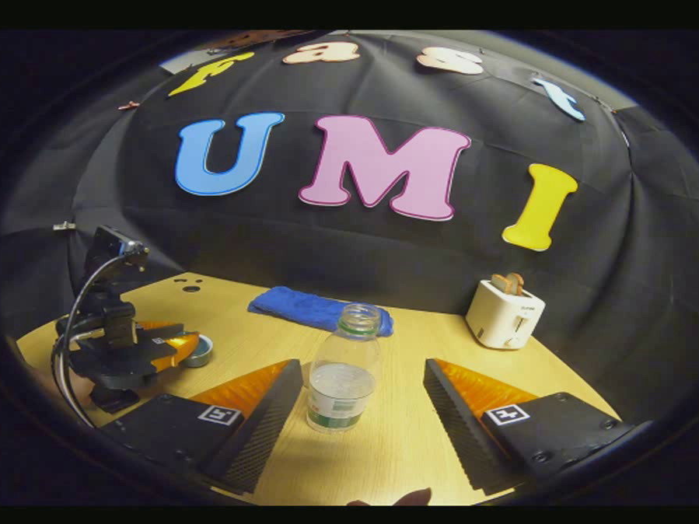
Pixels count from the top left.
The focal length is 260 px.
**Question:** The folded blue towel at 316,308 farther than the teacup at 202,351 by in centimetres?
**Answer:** 26.6 centimetres

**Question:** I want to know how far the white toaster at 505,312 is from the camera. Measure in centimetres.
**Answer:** 45.5 centimetres

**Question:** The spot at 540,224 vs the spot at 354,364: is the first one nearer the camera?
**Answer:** nope

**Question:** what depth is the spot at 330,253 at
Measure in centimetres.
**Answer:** 66.2 centimetres

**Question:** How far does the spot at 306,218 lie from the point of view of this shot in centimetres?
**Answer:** 63.3 centimetres

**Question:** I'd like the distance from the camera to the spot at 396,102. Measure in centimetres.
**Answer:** 50.7 centimetres

